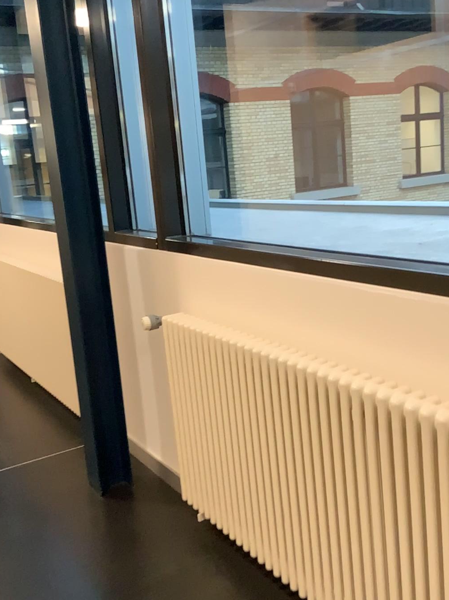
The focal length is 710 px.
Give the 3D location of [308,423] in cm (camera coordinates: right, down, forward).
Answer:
(22, 33, 191)

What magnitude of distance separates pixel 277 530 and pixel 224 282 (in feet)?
2.68

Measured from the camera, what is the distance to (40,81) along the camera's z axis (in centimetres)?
284

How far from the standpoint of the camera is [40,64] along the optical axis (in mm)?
2812

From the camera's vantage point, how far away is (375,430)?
1.67m

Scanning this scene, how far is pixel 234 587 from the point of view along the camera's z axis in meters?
2.34

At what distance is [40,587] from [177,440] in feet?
2.25

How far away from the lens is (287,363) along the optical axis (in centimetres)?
193

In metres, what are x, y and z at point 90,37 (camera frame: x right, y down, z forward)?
(-0.59, -1.15, 3.10)

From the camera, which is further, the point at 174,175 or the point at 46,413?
the point at 46,413

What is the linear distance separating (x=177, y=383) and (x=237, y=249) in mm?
591

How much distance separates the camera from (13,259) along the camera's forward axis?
4.35 meters

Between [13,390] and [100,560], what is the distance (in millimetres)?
2323

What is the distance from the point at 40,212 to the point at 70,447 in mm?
1439

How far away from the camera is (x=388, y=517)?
5.51 ft

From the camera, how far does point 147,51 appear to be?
107 inches

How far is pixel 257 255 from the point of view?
7.26 ft

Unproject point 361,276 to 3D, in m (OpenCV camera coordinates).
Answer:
(0.35, -0.06, 1.80)

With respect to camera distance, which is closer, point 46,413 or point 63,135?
point 63,135

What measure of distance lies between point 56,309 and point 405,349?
8.54 ft
